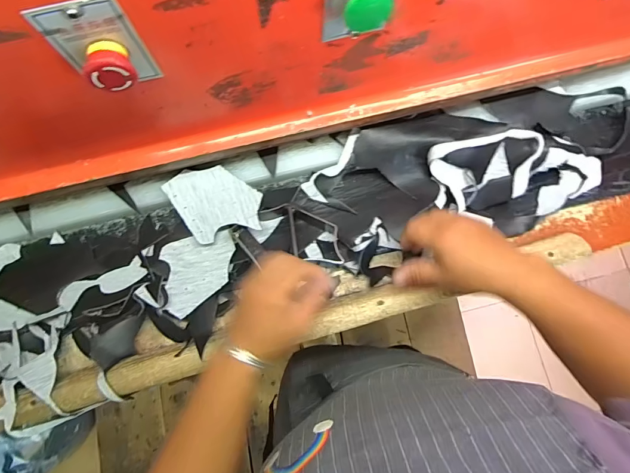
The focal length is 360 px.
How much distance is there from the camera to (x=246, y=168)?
50.7 cm

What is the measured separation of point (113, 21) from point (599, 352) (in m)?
0.503

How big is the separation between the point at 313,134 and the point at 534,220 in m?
0.324

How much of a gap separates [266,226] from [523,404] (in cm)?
36.0

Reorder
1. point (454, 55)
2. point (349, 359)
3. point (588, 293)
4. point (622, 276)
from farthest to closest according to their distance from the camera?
point (622, 276), point (349, 359), point (454, 55), point (588, 293)

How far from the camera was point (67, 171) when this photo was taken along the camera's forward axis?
436 millimetres

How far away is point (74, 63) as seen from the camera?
11.43 inches

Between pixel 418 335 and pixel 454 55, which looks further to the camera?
pixel 418 335

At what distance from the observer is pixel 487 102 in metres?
0.541

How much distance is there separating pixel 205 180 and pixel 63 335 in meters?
0.265

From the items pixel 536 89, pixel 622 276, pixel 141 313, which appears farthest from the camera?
pixel 622 276

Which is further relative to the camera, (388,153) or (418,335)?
(418,335)

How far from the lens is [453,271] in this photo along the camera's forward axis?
0.375 metres

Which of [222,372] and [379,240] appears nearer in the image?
[222,372]

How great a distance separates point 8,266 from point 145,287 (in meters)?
0.198

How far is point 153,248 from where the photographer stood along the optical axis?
1.663 ft

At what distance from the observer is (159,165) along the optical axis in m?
0.453

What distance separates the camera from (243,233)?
49.6cm

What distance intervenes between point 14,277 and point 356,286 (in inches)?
18.13

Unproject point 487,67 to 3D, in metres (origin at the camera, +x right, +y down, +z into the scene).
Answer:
(0.277, -0.271, 0.585)

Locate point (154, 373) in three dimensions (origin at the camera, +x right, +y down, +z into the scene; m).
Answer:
(-0.190, 0.162, 0.431)

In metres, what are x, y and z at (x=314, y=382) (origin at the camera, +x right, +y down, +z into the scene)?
(0.000, 0.208, 0.520)

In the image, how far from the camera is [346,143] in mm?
516
